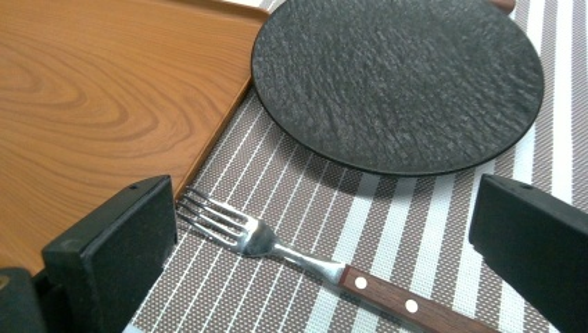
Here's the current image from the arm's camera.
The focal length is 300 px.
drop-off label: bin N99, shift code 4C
- How much extra depth does pixel <425, 122> have over the fork near <312, 264>? Roughly is fine. Tell me briefly.
- by 3 centimetres
- Pixel <64, 100> closer than pixel <516, 129>?
- No.
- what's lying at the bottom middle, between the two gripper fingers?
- a fork
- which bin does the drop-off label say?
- The label says bin N99.
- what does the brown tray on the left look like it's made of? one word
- wood
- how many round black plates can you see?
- just one
